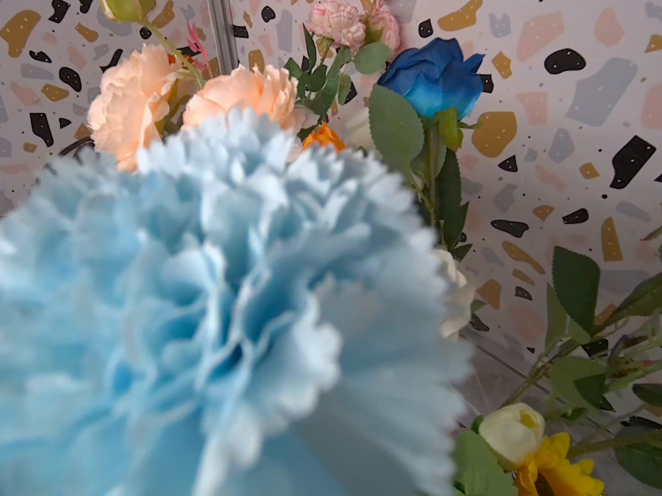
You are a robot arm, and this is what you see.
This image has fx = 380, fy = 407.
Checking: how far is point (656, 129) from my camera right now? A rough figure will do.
42 centimeters
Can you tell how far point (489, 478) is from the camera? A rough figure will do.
26 centimeters
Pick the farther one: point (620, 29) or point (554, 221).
point (554, 221)
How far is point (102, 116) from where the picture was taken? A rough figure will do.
19 centimeters
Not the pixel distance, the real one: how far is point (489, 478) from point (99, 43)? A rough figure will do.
80 centimeters
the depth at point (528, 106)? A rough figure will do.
48 centimeters
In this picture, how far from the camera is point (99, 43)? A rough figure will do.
62 centimeters
